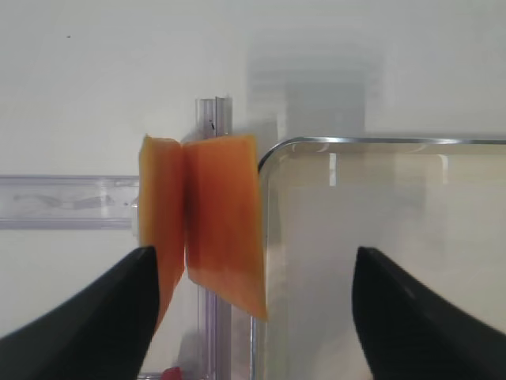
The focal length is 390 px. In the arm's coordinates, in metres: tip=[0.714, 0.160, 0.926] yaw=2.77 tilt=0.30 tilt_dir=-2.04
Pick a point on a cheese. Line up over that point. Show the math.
Cheese: at (206, 214)
Spot straight below the gripper: (252, 229)
Gap right in the picture: about -0.022 m
Gap up in the picture: about 0.000 m
Picture right, in the arm's axes = (cos(yaw), sin(yaw)) = (cos(2.77), sin(2.77)) = (-0.932, 0.363)
Picture up, in the arm's axes = (-sin(yaw), cos(yaw)) = (-0.363, -0.932)
Move = gap right * picture right + gap up * picture up = -0.022 * (-0.932, 0.363) + 0.000 * (-0.363, -0.932) = (0.021, -0.008) m
Goal = tip + move = (0.714, 0.160) + (0.021, -0.008) = (0.735, 0.152) m
Length of the move = sqrt(0.021^2 + (-0.008)^2) = 0.022 m
Lined up to begin with (within 0.02 m)? 0.022 >= 0.02, so no
